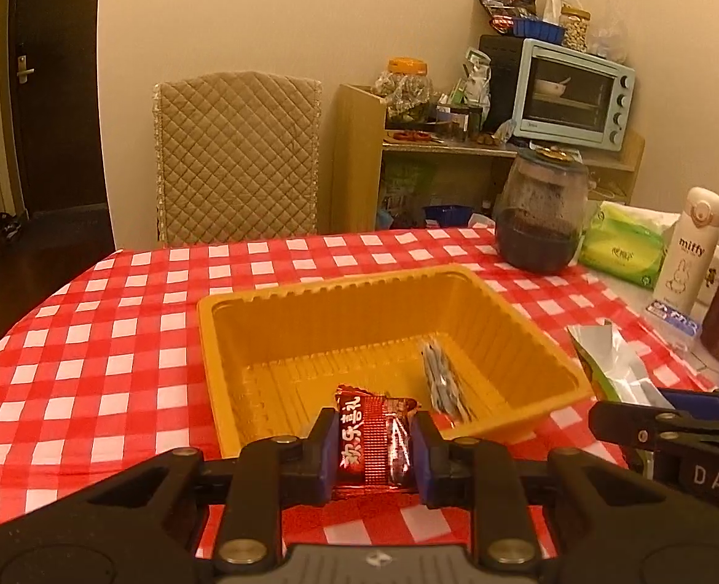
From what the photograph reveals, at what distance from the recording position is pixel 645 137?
3.983ft

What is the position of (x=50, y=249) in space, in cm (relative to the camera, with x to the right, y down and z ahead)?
(-181.0, -26.5, 222.8)

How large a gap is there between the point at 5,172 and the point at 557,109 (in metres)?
3.12

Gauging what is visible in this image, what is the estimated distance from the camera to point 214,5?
3.571 ft

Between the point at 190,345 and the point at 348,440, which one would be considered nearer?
the point at 348,440

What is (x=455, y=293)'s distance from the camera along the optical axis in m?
0.47

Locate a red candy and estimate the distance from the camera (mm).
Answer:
[372, 449], 134 mm

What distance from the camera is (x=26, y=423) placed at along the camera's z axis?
313 mm

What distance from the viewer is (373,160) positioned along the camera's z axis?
1093mm

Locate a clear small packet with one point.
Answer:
(445, 381)

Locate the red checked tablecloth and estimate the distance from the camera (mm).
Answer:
(83, 350), 407 mm

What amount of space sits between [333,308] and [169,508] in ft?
1.19

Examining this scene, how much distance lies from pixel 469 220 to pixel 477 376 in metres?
1.03

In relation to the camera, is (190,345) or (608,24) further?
(608,24)

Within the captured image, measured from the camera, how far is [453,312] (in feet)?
1.54

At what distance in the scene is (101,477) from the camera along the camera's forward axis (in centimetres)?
28.2

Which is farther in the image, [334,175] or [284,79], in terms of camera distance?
[334,175]

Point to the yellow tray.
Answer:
(243,314)

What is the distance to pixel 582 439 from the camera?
353mm

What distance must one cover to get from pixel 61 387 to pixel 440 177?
138.7 centimetres

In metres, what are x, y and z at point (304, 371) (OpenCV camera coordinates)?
(-0.051, 0.072, 0.415)
